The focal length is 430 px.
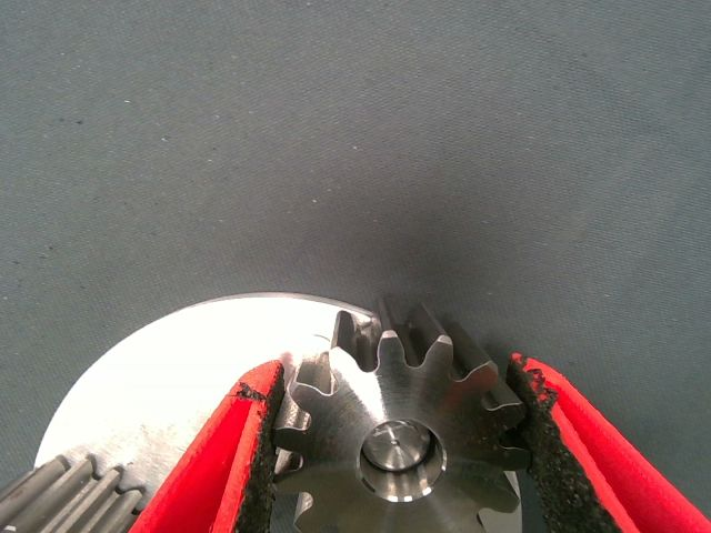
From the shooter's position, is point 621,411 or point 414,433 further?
point 621,411

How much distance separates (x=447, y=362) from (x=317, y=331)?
0.127 ft

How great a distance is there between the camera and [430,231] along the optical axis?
0.111 metres

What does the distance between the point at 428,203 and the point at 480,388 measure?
50 mm

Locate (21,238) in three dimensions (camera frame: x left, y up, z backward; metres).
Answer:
(0.087, 0.006, -0.108)

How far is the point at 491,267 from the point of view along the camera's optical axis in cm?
11.3

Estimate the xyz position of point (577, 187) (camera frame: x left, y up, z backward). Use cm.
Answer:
(-5.6, 1.9, -11.0)

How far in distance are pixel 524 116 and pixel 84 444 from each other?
14.1 cm

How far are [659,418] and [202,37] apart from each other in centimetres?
16.0

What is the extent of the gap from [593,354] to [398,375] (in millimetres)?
70

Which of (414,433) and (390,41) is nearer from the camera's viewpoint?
(414,433)

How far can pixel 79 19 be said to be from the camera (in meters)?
0.101

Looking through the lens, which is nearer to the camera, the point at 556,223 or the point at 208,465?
the point at 208,465

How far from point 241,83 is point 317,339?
65 millimetres

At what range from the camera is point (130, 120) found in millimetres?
104

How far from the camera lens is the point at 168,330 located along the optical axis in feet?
0.346

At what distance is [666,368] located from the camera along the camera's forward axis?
0.390 feet

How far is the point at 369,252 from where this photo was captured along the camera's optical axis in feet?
0.365

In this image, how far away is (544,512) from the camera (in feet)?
0.253

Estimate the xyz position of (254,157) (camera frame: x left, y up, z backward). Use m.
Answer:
(0.027, 0.026, -0.107)

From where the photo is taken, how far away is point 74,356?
0.113 m
